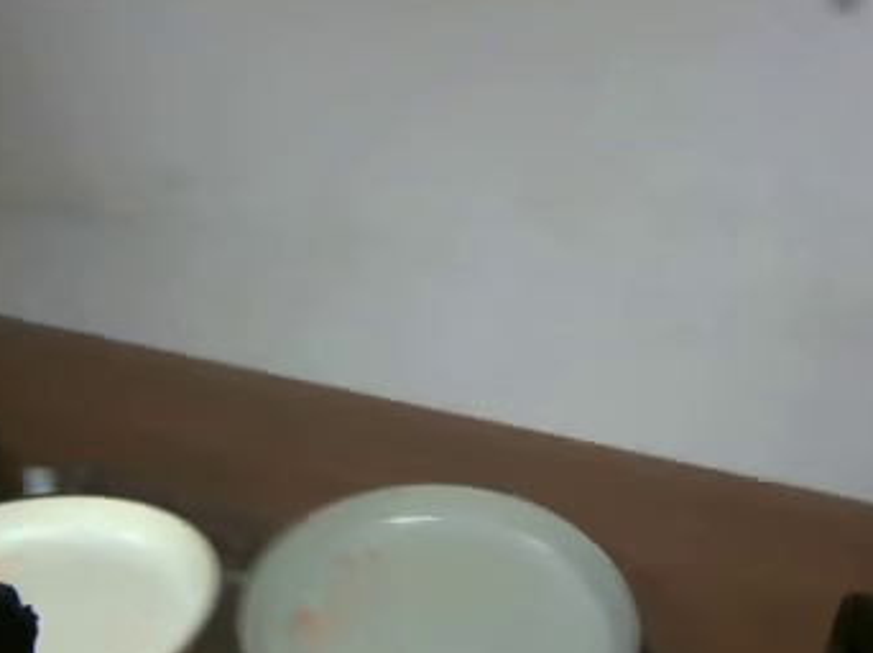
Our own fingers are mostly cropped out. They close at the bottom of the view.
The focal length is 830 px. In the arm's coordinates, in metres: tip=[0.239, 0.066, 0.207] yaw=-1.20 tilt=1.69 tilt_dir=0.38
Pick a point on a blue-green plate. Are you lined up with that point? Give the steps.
Blue-green plate: at (437, 631)
Where the gripper would land if lowered straight down: below the picture
Gap right in the picture: about 0.016 m
Gap up in the picture: about 0.274 m
Picture right, in the arm's axes = (cos(yaw), sin(yaw)) = (cos(-1.20), sin(-1.20)) = (0.362, -0.932)
Picture up, in the arm's axes = (-sin(yaw), cos(yaw)) = (0.932, 0.362)
Move = gap right * picture right + gap up * picture up = 0.016 * (0.362, -0.932) + 0.274 * (0.932, 0.362) = (0.261, 0.084) m
New position = tip + move = (0.239, 0.066) + (0.261, 0.084) = (0.500, 0.150) m
Length of the move = sqrt(0.261^2 + 0.084^2) = 0.274 m
Lined up (within 0.02 m)? 0.274 >= 0.02, so no
